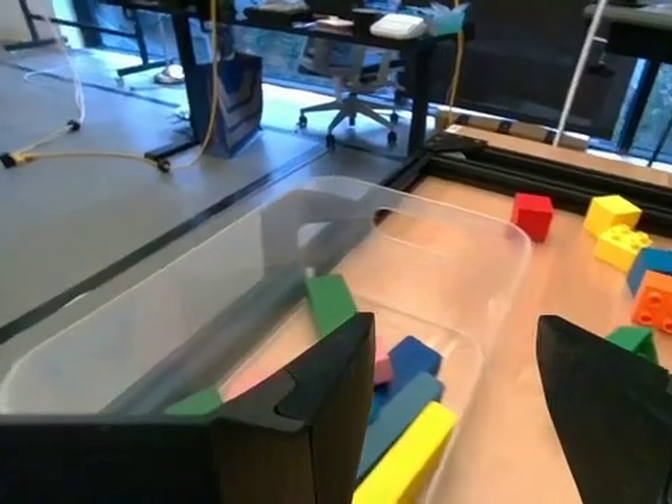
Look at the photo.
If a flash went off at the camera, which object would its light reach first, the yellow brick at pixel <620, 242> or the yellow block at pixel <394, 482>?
the yellow block

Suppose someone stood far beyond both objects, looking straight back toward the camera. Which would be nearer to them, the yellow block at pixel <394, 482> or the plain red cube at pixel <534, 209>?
the plain red cube

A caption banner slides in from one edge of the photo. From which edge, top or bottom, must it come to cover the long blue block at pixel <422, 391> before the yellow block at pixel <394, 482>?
top

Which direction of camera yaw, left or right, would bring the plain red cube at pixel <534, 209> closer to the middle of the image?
right

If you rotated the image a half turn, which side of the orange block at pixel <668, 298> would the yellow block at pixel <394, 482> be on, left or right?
right

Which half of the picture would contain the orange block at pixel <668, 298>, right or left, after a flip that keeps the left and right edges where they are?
right

